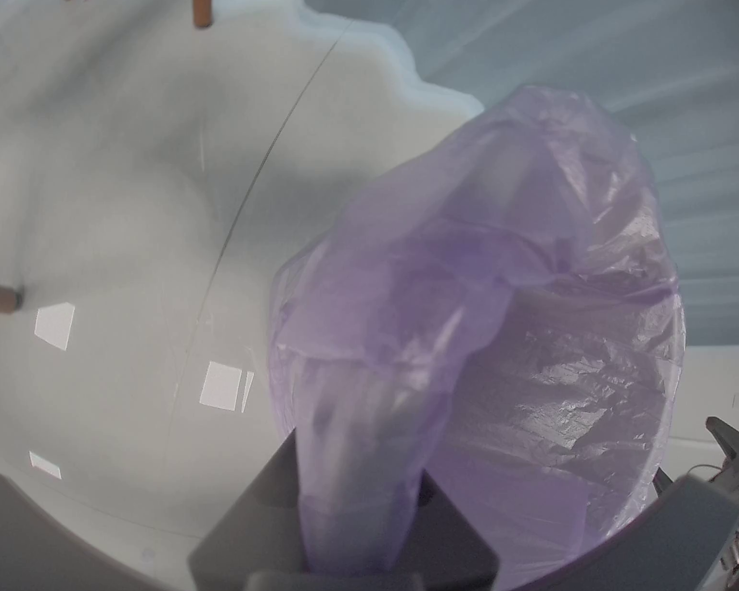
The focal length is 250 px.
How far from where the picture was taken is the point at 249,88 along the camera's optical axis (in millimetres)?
228

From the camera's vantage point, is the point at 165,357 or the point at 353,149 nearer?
the point at 165,357

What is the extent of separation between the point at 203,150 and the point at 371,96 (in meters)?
0.27

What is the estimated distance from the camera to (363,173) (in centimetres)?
31.1

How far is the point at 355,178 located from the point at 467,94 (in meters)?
0.35

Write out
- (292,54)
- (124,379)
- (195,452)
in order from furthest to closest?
(292,54) → (195,452) → (124,379)

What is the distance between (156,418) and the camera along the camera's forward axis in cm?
19.0

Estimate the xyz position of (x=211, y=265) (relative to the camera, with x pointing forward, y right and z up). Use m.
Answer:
(0.222, -0.160, 0.030)

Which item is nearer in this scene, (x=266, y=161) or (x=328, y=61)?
(x=266, y=161)

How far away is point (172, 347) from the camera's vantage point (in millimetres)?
203

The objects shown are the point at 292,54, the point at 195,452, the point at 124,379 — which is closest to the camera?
the point at 124,379

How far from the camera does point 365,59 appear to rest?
0.31m

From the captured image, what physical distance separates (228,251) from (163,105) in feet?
0.65

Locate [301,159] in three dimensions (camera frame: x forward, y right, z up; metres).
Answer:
(0.268, -0.079, 0.165)

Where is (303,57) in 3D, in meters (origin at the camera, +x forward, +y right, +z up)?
(0.261, -0.086, 0.345)

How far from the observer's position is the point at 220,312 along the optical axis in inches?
8.99

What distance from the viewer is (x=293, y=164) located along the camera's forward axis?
0.863 feet

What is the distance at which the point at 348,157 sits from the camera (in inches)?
11.80

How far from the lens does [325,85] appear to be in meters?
0.28

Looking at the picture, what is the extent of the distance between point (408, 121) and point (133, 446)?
584 mm

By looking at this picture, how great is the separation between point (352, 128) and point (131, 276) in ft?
1.07

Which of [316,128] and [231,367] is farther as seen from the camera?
[316,128]

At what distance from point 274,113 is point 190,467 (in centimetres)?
43.3
